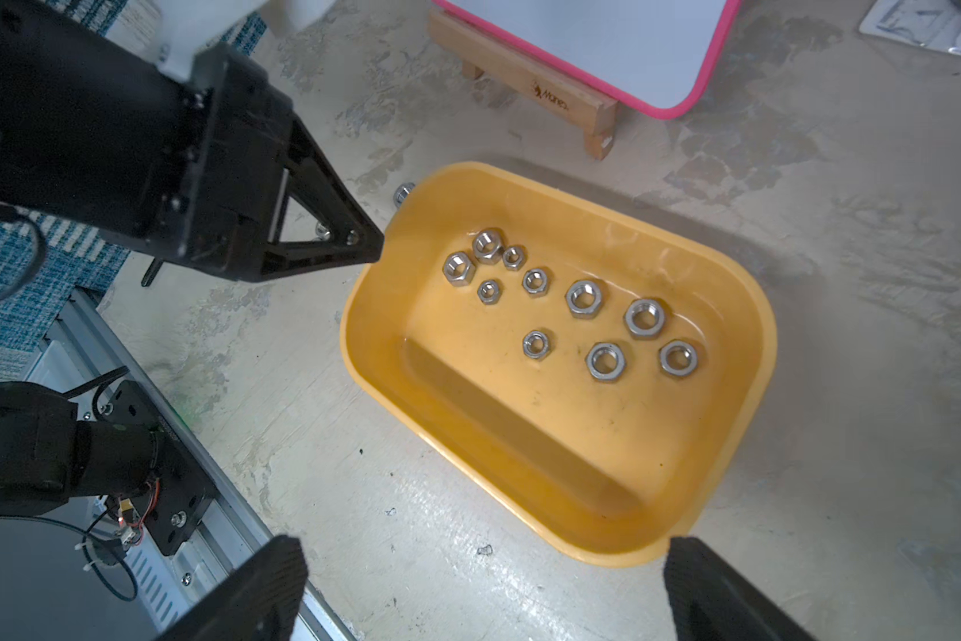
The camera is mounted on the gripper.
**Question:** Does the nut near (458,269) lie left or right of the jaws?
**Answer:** Left

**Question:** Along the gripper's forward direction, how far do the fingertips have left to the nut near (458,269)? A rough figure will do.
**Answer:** 259 mm

